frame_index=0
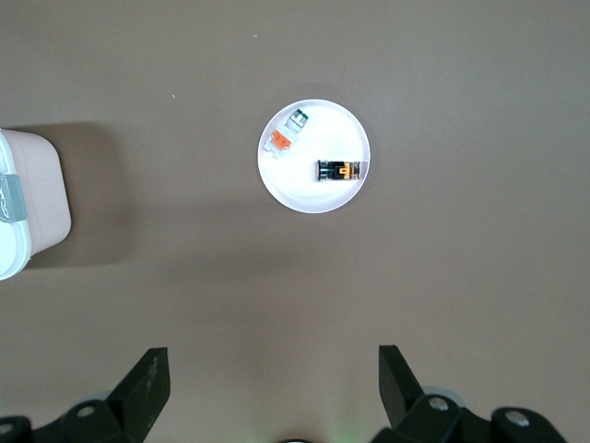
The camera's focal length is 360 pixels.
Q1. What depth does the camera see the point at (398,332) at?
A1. 655 millimetres

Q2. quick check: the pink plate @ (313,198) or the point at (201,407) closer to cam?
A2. the pink plate @ (313,198)

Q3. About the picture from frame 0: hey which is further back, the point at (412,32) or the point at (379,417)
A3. the point at (379,417)

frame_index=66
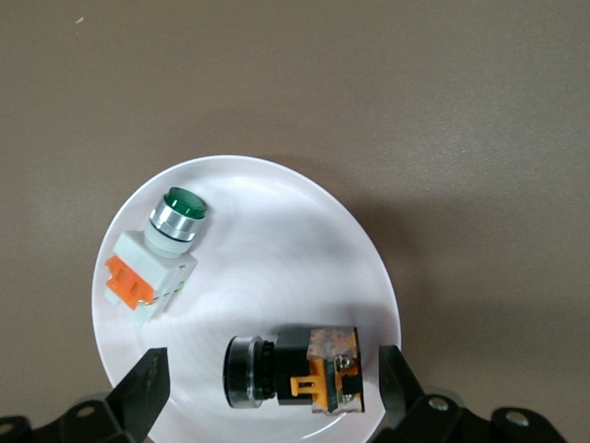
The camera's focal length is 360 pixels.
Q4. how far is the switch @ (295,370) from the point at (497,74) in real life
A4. 168 millimetres

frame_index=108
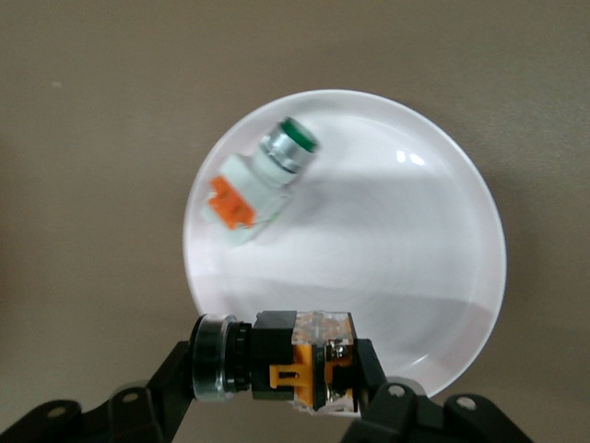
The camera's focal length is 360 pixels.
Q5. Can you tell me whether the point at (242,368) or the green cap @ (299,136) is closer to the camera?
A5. the point at (242,368)

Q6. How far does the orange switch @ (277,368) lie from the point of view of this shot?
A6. 133 millimetres

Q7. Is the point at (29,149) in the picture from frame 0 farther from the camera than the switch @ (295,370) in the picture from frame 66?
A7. yep

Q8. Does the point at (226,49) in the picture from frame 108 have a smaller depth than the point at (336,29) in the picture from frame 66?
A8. nope

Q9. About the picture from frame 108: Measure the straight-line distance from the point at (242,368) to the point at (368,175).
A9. 121 millimetres

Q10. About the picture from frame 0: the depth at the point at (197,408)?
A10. 713 millimetres

